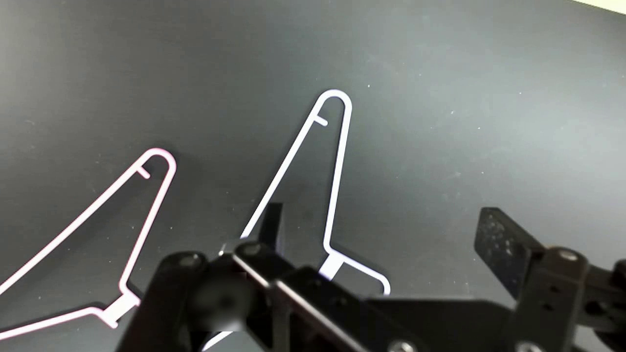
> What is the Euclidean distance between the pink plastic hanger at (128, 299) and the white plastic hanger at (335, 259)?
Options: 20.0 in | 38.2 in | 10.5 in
10.5 in
